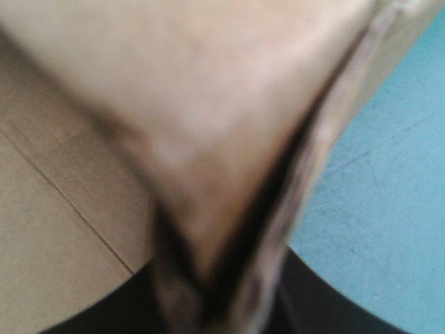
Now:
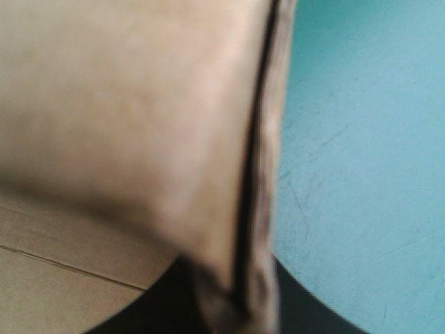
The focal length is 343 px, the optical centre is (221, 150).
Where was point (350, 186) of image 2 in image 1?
[431, 173]
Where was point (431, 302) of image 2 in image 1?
out of view
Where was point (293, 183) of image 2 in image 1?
[373, 162]
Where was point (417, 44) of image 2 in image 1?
out of view
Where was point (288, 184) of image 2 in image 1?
[368, 163]
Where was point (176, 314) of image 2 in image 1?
on the gripper
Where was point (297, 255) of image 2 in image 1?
[370, 231]
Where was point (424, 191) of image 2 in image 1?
out of view
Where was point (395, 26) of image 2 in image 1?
out of view
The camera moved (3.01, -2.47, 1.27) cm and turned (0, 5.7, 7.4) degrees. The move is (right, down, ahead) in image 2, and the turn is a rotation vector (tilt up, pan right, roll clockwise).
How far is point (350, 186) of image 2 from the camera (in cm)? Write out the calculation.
In image 1: (431, 173)
Lens distortion: small
Corrected for the turn = (431, 173) rotated by (0, -5.7, -7.4) degrees = (388, 148)
Disparity in x = 388 - 350 = 38 px
Pixels from centre = 388 - 221 = 167 px
Depth = (focal length * move right - pixels from centre * move ahead) / disparity = (343 * 3.01 - 167 * 1.27) / 38 = (1032.43 - 212.09) / 38 = 820.34 / 38 = 21.6 cm
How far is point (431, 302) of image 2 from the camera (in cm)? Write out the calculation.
In image 1: out of view, so can't triangulate
Depth ~ 20.5 cm
